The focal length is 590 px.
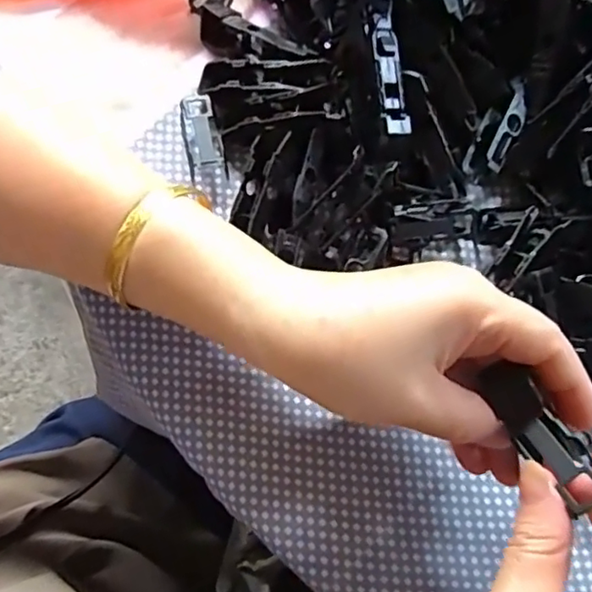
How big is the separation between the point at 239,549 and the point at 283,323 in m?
0.403

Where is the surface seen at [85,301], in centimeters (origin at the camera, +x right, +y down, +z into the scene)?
(-10.1, 0.4, 28.4)

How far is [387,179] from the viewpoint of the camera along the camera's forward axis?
279mm

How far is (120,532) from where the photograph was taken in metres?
0.432

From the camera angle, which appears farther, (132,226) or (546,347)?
(132,226)

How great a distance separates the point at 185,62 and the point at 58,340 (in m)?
0.896

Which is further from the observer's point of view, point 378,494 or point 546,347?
point 378,494

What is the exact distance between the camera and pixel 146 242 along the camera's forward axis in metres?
0.223

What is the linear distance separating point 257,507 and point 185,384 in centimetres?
6.5

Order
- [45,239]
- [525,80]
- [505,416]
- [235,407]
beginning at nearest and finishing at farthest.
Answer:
[505,416] < [45,239] < [235,407] < [525,80]

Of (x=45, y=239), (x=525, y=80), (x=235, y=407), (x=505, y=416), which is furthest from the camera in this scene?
(x=525, y=80)

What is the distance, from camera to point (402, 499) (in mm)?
254

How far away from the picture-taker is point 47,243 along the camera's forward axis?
0.242m

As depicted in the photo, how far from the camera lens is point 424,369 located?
0.644 ft

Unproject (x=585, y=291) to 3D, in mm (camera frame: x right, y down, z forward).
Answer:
(128, -1, 258)

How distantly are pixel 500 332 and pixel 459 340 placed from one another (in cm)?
1.5

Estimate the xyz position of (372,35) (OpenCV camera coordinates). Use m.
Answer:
(0.035, -0.118, 0.283)

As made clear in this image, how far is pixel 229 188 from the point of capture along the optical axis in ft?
0.993

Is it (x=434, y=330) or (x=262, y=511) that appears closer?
(x=434, y=330)

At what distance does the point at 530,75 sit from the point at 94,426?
0.415 m

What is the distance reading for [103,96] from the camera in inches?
12.59

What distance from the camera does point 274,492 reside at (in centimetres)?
25.3

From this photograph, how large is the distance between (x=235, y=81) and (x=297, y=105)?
40 mm
